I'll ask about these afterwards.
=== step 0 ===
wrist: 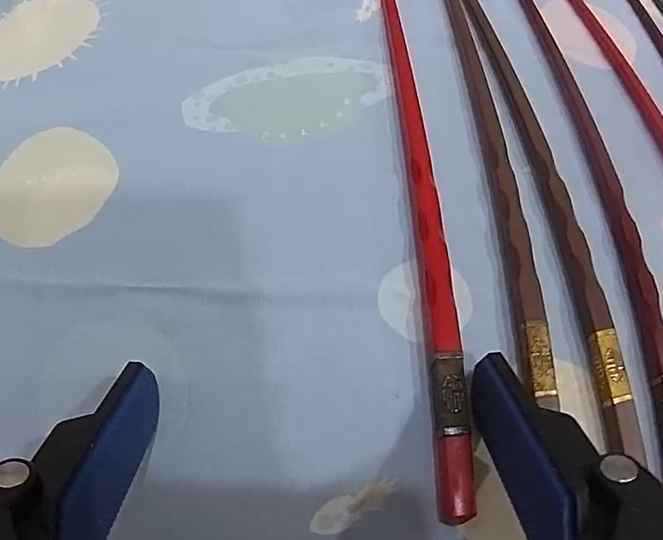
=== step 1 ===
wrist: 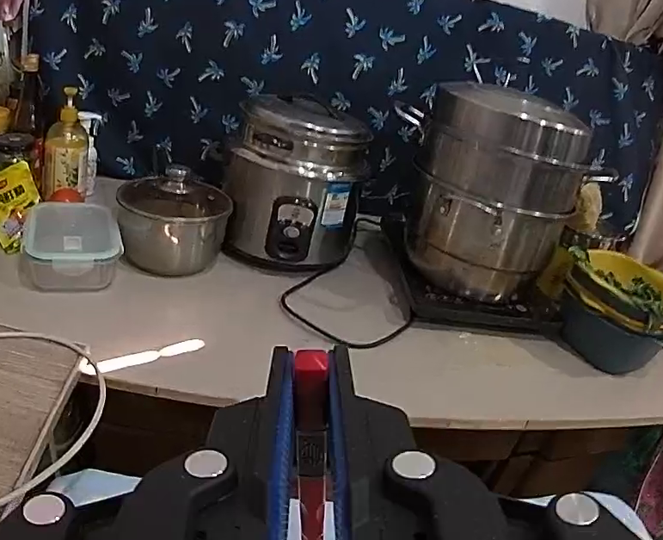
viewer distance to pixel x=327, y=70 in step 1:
39.3 in
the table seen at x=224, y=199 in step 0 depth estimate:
5.8 in
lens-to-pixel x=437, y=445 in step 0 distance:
4.5 in
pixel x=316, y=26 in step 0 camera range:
7.3 in
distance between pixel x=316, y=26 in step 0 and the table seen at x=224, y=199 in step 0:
3.4 in
